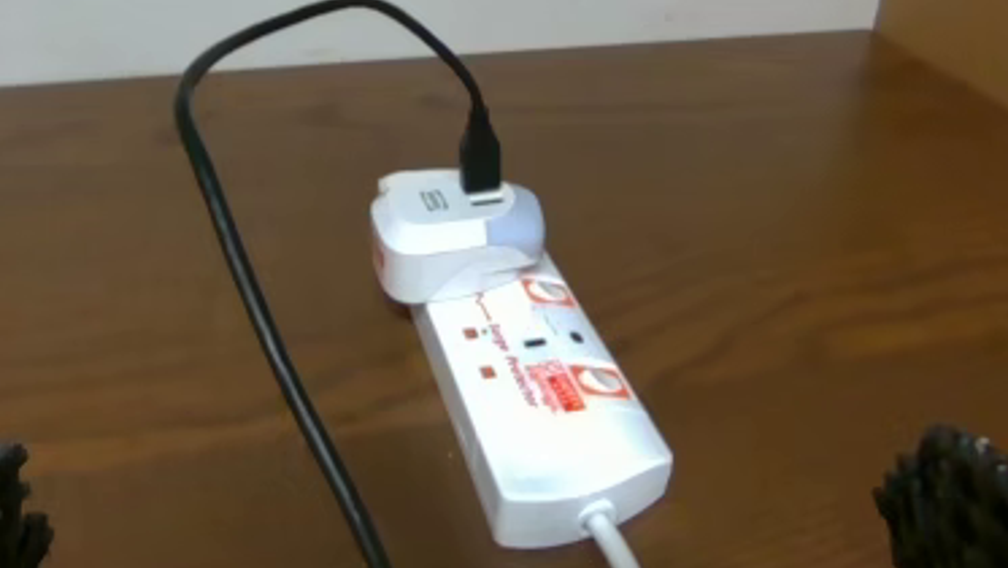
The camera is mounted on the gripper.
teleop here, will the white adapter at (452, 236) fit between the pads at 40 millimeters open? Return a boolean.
False

